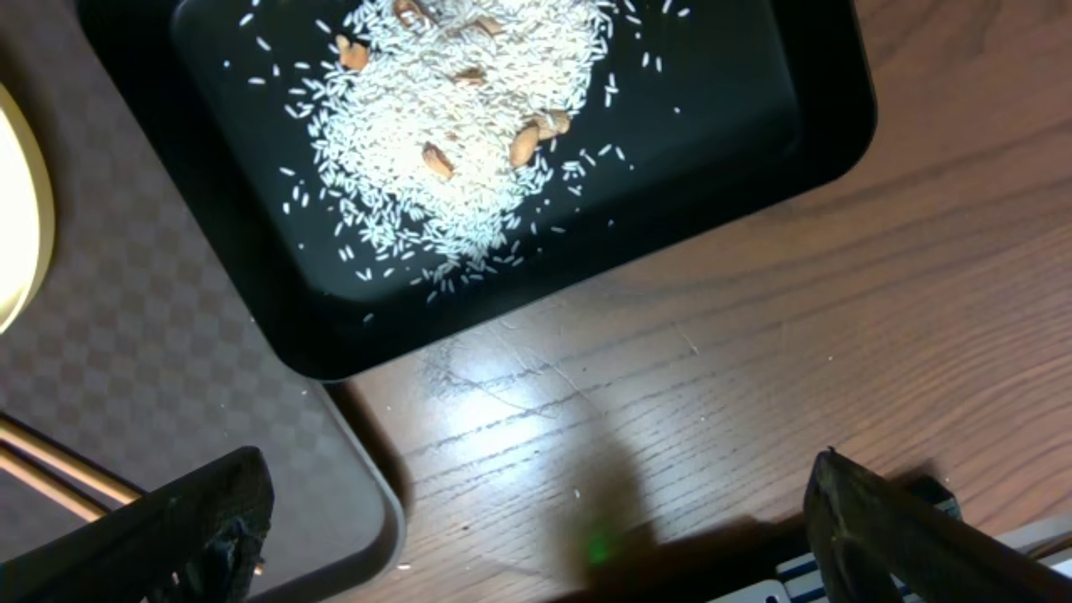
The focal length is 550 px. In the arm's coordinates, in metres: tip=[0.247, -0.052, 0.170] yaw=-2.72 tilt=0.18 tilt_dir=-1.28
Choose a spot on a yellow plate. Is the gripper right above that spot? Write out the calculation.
Yellow plate: pixel (27, 215)
Where the gripper would land: (524, 290)
Gap right in the image ≈ -0.235 m
Gap up in the image ≈ 0.032 m
Image right, in the arm's axes = (cos(yaw), sin(yaw)) = (cos(-2.72), sin(-2.72)) = (-0.912, -0.409)
Image up, in the arm's axes = (-sin(yaw), cos(yaw)) = (0.409, -0.912)
Move = gap right * image right + gap up * image up = -0.235 * (-0.912, -0.409) + 0.032 * (0.409, -0.912) = (0.227, 0.067) m
New position = tip + move = (0.247, -0.052) + (0.227, 0.067) = (0.474, 0.015) m
Distance to move = sqrt(0.227^2 + 0.067^2) = 0.237 m
Lined up (within 0.02 m)? 0.237 >= 0.02, so no
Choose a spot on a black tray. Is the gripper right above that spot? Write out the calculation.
Black tray: pixel (764, 81)
Where the gripper would land: (524, 290)
Gap right in the image ≈ 0.111 m
Gap up in the image ≈ 0.094 m
Image right, in the arm's axes = (cos(yaw), sin(yaw)) = (cos(-2.72), sin(-2.72)) = (-0.912, -0.409)
Image up, in the arm's axes = (-sin(yaw), cos(yaw)) = (0.409, -0.912)
Move = gap right * image right + gap up * image up = 0.111 * (-0.912, -0.409) + 0.094 * (0.409, -0.912) = (-0.063, -0.131) m
New position = tip + move = (0.247, -0.052) + (-0.063, -0.131) = (0.184, -0.183) m
Distance to move = sqrt((-0.063)^2 + (-0.131)^2) = 0.145 m
Lined up (within 0.02 m)? 0.145 >= 0.02, so no
